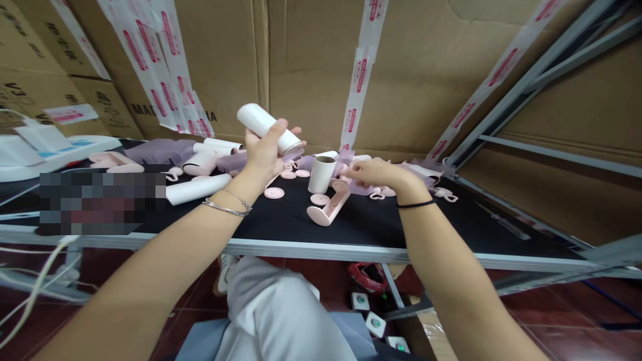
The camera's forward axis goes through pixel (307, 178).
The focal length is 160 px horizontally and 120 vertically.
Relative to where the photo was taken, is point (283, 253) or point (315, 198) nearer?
point (283, 253)

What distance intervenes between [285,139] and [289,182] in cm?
16.0

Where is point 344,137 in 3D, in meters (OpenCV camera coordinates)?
(0.117, -0.173, 0.499)

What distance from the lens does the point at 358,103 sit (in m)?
0.433

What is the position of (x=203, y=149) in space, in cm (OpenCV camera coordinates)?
(-27.2, -10.2, 41.5)

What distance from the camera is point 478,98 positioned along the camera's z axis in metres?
0.417

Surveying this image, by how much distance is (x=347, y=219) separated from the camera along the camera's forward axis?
28.6 cm

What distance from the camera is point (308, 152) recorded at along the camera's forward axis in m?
0.534

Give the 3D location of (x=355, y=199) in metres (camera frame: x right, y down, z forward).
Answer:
(0.101, 0.057, 0.336)

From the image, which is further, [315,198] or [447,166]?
[447,166]

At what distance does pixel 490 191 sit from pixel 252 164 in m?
0.662

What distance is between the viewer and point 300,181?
380 millimetres

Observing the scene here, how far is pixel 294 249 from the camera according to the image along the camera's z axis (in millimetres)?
216

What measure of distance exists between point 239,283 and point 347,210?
1.424ft

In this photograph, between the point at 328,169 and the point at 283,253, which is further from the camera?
the point at 328,169

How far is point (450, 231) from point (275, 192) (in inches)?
10.79

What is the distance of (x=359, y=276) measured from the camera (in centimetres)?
79.8

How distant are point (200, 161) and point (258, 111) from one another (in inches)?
8.68

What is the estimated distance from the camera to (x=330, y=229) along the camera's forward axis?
0.260 meters

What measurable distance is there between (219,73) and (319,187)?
43.5 centimetres

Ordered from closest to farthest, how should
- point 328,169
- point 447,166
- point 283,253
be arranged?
point 283,253
point 328,169
point 447,166

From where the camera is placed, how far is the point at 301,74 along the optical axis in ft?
1.285

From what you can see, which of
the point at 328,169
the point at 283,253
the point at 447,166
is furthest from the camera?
the point at 447,166
